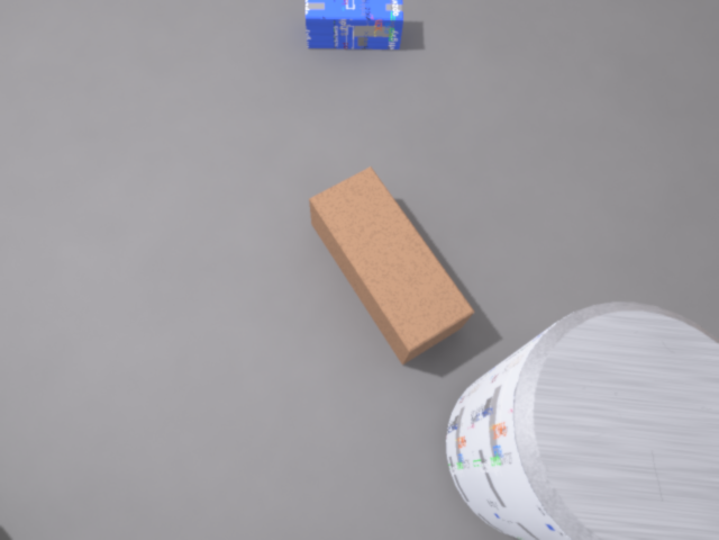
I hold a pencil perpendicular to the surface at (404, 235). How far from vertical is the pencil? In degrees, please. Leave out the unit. 0
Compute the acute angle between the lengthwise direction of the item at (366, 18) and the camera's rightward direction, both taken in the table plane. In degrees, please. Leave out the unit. 1
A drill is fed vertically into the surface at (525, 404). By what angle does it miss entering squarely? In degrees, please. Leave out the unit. 45
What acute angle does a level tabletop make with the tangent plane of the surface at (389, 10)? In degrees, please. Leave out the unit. 0
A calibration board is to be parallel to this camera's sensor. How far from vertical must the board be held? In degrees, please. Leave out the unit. 69
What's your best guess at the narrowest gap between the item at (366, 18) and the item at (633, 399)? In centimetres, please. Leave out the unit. 20
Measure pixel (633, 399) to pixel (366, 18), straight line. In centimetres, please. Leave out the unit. 25
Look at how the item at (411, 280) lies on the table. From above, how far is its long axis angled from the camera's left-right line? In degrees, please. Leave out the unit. 58
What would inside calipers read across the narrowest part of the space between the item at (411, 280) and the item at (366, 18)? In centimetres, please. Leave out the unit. 10
